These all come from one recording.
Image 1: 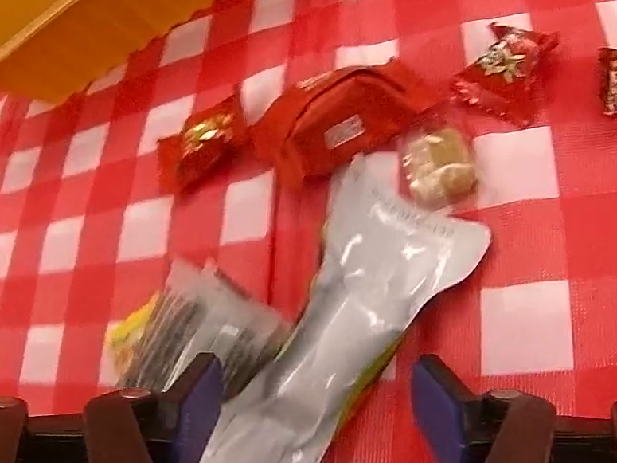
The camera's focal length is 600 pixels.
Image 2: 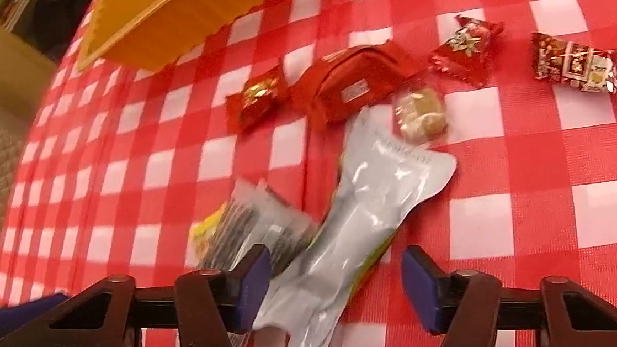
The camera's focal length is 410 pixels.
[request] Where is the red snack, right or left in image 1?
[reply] Right
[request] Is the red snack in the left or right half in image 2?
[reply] Right
